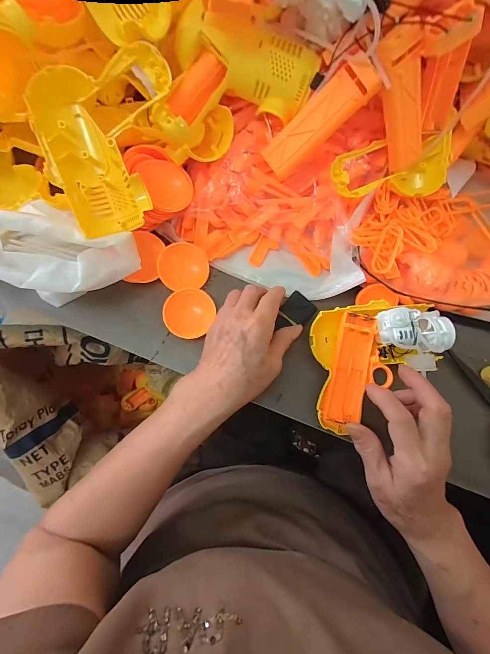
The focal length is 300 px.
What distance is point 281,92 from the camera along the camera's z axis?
278 millimetres

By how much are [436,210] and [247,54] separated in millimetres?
256

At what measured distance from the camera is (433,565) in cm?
24.7

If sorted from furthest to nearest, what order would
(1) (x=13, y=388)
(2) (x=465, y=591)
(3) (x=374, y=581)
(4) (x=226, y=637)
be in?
(1) (x=13, y=388), (3) (x=374, y=581), (2) (x=465, y=591), (4) (x=226, y=637)

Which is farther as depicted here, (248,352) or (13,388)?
(13,388)

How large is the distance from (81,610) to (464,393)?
380 mm

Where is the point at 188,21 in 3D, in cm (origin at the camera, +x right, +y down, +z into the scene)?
(-4.8, -26.0, 25.5)

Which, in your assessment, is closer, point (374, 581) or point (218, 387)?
point (218, 387)

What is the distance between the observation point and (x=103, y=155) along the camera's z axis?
0.287 metres

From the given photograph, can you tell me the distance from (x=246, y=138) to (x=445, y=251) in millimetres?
244

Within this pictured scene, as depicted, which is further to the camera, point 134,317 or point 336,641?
point 134,317

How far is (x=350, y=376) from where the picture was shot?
0.984 ft

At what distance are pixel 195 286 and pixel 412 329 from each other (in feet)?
0.744

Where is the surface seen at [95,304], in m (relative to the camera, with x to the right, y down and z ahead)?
(-0.169, -0.026, 0.338)

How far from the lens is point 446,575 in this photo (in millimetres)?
243

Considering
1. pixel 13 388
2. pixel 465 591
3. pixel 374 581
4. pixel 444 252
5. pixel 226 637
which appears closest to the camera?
pixel 226 637

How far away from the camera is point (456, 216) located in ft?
1.166

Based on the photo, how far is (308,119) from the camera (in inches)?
10.73

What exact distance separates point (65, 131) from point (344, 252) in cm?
28.9

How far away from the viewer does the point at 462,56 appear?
26.9 cm

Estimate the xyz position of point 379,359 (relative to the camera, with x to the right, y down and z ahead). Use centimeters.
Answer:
(13.4, 3.2, 29.8)

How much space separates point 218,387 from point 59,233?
0.204 metres

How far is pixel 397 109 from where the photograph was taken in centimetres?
26.6
